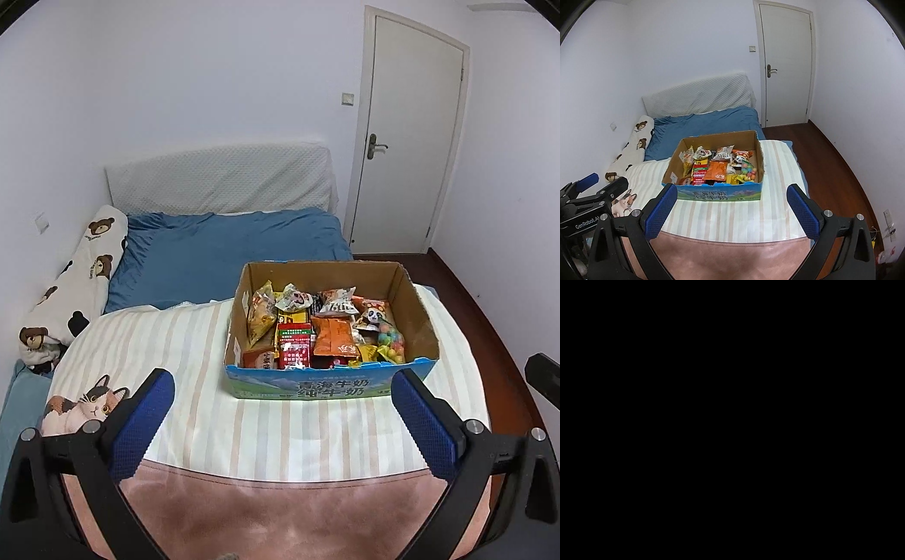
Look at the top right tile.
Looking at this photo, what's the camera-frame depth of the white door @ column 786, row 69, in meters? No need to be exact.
About 1.51 m.
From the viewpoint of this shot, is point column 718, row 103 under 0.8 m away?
No
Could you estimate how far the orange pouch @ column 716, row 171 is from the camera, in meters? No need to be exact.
It's 0.46 m away.
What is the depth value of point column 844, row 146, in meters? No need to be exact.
About 1.28 m.
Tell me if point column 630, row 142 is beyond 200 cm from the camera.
No
